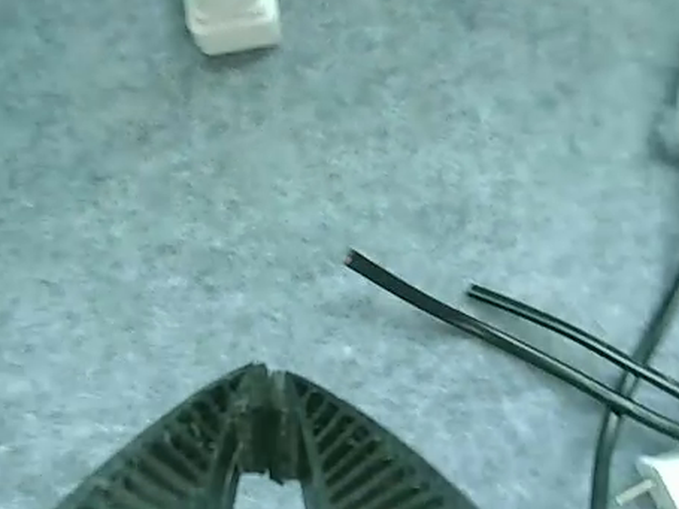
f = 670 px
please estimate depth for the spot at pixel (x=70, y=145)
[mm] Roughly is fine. 238 mm
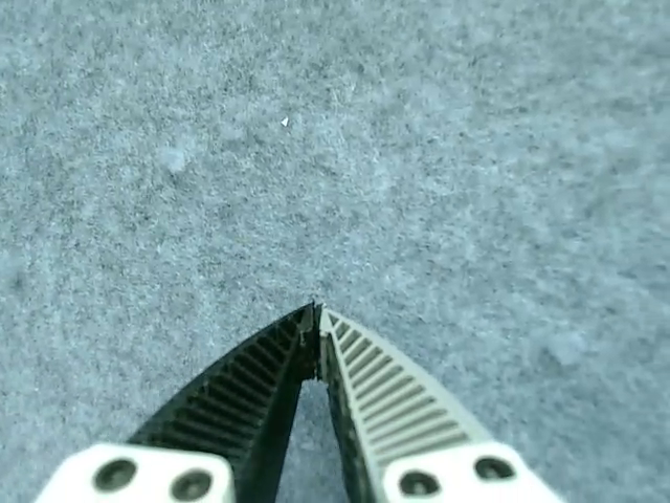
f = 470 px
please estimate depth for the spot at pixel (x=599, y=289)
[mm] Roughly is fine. 105 mm
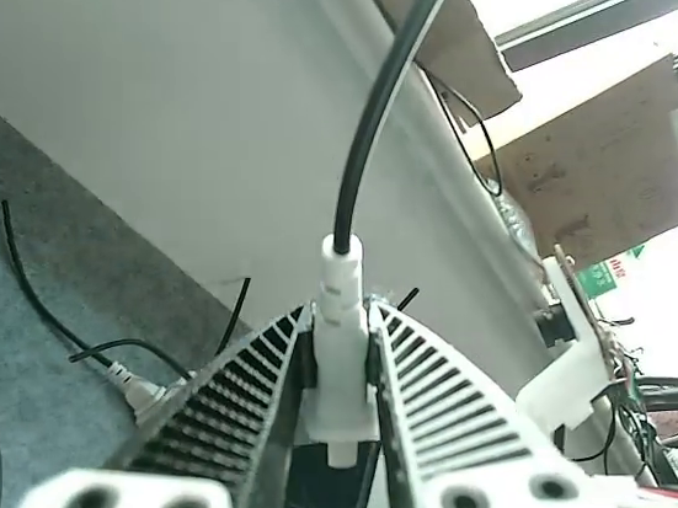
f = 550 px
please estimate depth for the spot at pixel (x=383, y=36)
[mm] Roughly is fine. 368 mm
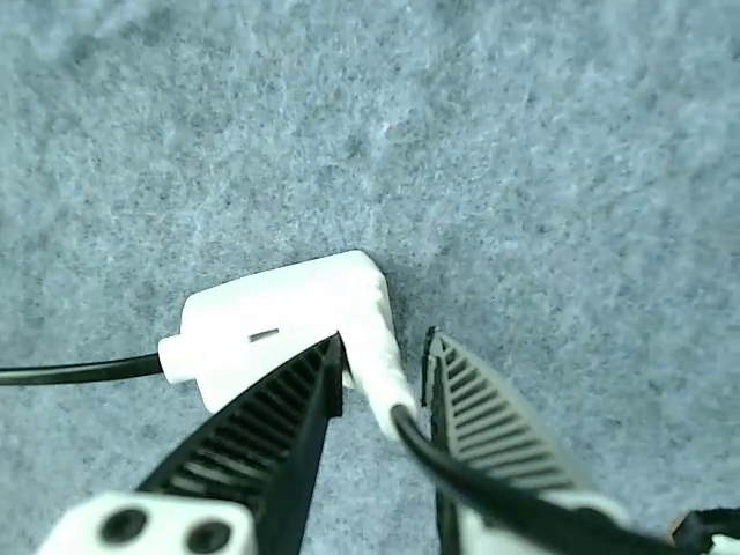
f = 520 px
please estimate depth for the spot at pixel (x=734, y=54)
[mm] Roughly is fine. 141 mm
